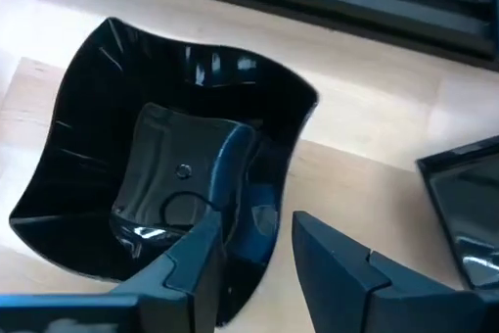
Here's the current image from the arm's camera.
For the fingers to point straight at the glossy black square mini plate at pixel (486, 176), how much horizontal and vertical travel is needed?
8.9 cm right, 1.1 cm up
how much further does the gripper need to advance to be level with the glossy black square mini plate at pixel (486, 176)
2.1 cm
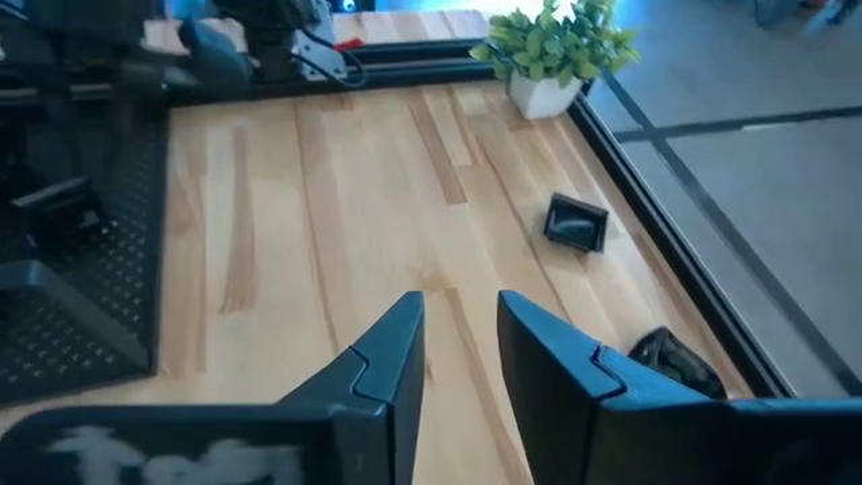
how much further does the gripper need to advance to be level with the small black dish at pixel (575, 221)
34.6 cm
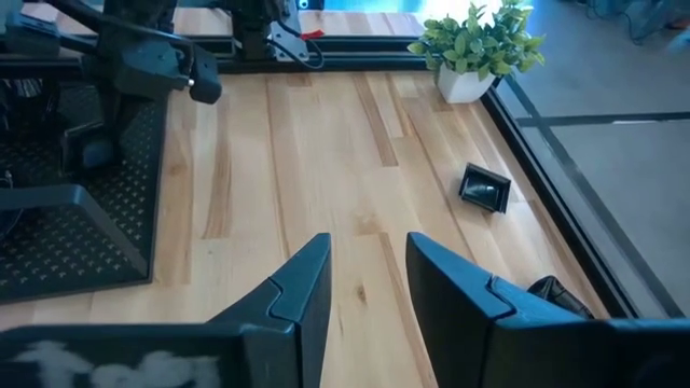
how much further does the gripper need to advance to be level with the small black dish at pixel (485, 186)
34.2 cm
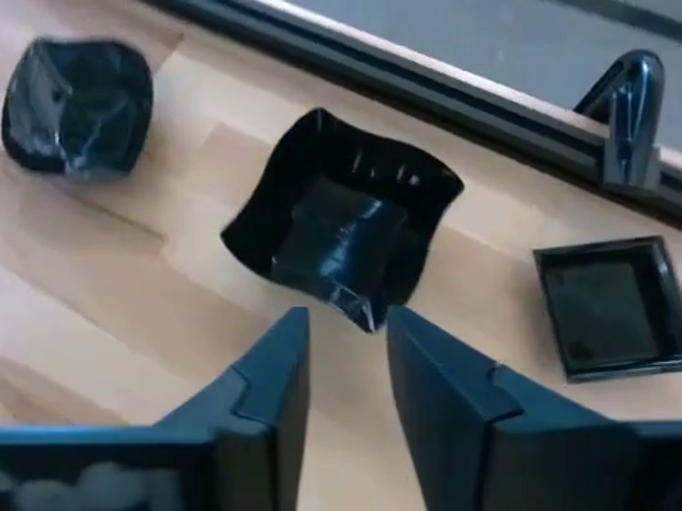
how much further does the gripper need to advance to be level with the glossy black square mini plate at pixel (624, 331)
9.2 cm
